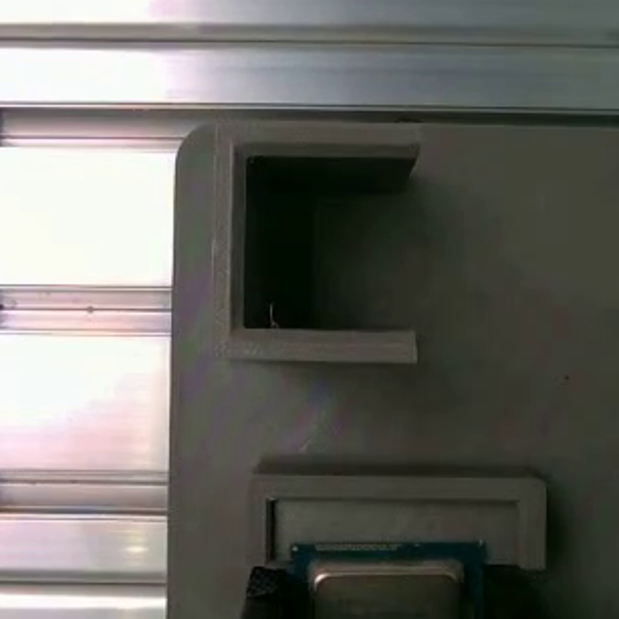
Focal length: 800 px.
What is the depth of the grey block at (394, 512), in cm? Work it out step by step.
Physical span ~ 5.7 cm
Edges: (250, 510), (544, 516)
Span in pixels = sqrt((544 - 250)**2 + (516 - 510)**2) = 294 px
Depth = focal length * physical span / span in pixels = 800 * 5.7 / 294 = 15.5 cm
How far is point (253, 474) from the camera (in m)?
0.157
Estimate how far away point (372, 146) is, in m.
0.134
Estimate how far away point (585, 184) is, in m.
0.168
